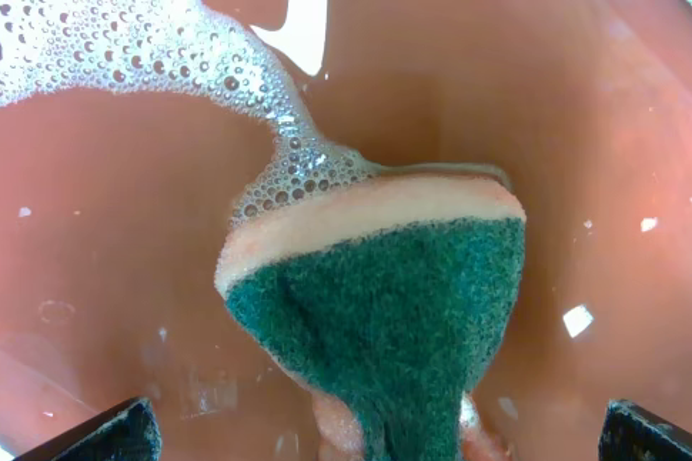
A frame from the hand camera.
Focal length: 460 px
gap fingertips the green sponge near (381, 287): 3.6 centimeters
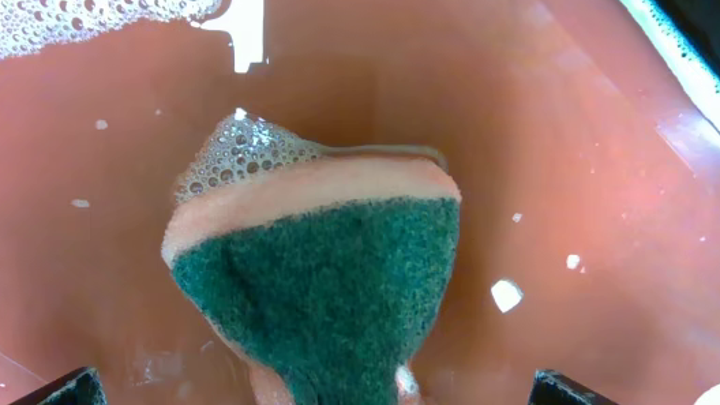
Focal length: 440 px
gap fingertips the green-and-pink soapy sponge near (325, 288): 3.2 centimeters
